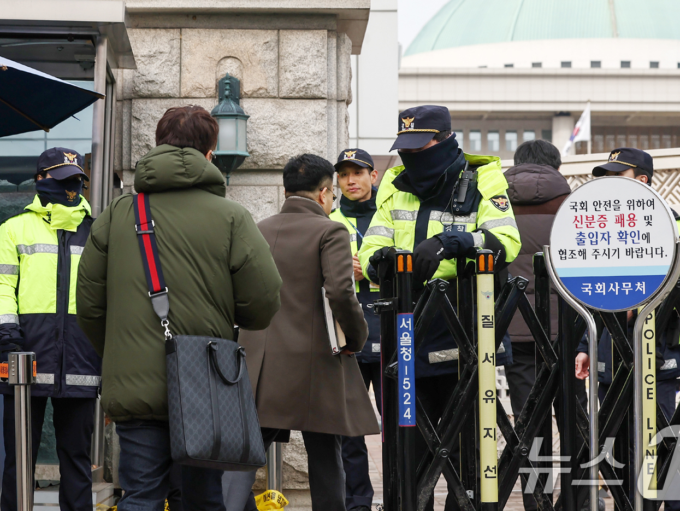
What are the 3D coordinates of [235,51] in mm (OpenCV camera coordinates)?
(-718, -1393, 12662)

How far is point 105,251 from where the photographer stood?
7.28m

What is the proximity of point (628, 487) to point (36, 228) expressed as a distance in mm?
3647

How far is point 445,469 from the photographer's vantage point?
8036 millimetres

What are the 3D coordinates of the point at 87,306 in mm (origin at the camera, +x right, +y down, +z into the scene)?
(-992, 199, 7269)

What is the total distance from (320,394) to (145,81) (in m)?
4.56

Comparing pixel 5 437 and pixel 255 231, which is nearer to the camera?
pixel 255 231

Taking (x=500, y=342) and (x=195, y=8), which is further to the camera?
(x=195, y=8)

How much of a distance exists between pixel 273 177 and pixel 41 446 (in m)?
2.45

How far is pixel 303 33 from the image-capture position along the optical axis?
499 inches

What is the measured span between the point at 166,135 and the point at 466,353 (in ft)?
5.35

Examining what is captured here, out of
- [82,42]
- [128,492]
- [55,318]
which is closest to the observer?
[128,492]

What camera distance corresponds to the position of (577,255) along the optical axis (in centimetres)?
739

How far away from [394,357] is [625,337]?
102 cm

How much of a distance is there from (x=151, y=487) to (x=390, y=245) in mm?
2330

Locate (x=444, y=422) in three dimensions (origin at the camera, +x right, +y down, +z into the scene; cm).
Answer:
(46, 73, 808)

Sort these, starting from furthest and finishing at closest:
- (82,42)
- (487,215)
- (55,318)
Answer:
(82,42) > (55,318) > (487,215)

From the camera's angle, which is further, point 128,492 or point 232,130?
point 232,130

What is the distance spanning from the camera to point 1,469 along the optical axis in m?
10.2

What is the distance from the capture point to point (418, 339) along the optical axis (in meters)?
8.01

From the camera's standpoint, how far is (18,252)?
32.6 ft

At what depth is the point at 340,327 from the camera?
8610 millimetres

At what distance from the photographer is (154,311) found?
6915mm
